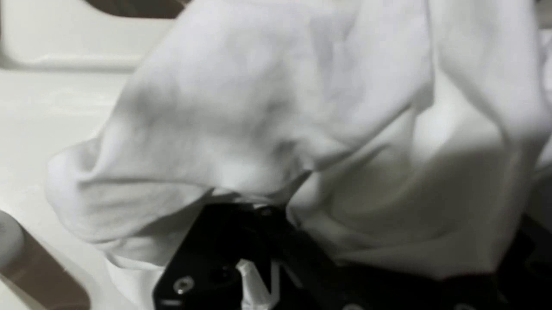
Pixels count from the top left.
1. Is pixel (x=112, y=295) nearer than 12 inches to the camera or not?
Yes.
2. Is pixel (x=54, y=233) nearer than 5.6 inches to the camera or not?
No.
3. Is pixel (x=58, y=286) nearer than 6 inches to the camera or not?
No.
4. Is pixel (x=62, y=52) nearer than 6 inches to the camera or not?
No.
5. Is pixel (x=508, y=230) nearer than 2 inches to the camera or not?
No.
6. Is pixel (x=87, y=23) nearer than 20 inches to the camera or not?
Yes.
